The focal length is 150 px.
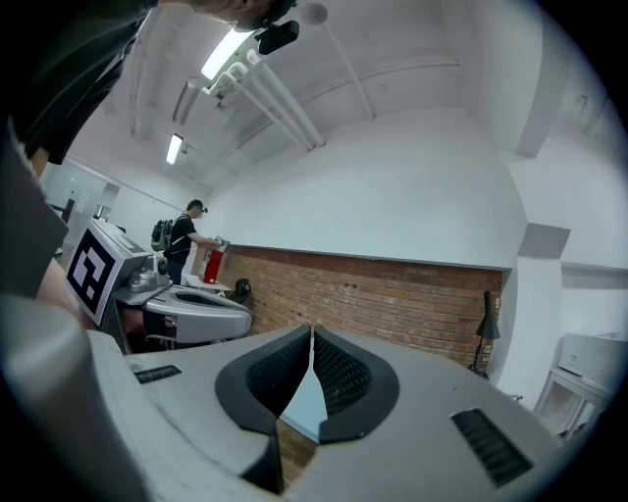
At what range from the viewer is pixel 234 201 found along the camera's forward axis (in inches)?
99.87

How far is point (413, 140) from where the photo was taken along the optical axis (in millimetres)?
1008

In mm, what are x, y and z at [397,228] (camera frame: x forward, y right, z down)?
(926, 570, -153)

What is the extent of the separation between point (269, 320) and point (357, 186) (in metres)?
1.579

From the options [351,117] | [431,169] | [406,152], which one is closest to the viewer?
[431,169]

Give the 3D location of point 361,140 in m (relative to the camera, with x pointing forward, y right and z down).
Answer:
(1.321, 0.503, -1.178)

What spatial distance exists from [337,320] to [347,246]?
0.587m

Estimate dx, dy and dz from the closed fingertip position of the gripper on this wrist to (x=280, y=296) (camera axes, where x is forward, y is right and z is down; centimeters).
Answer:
(137.5, -34.6, 41.7)

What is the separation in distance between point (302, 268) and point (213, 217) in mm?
2906

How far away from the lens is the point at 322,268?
1310 millimetres

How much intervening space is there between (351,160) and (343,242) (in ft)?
2.861

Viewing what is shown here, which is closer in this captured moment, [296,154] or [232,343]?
[232,343]

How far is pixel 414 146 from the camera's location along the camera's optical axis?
991mm

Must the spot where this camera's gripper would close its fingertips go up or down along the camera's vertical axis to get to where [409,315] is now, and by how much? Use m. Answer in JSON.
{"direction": "down", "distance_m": 0.375}

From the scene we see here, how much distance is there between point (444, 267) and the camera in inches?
31.72

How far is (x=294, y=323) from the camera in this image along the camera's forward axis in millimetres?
1301

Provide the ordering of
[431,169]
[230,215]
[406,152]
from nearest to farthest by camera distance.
1. [431,169]
2. [406,152]
3. [230,215]

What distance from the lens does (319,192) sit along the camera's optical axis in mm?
1406

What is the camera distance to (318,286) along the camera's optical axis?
4.206ft

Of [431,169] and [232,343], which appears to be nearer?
[232,343]

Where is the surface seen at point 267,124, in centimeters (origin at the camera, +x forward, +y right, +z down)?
(174.7, -69.3, -189.3)

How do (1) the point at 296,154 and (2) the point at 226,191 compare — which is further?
(2) the point at 226,191

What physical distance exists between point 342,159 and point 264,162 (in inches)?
65.67

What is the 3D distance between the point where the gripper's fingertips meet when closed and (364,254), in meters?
0.970

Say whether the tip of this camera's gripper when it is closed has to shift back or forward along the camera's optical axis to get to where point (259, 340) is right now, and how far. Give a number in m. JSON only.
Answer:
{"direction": "back", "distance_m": 0.026}

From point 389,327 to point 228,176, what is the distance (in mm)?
4177

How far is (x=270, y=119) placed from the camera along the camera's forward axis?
1.660m
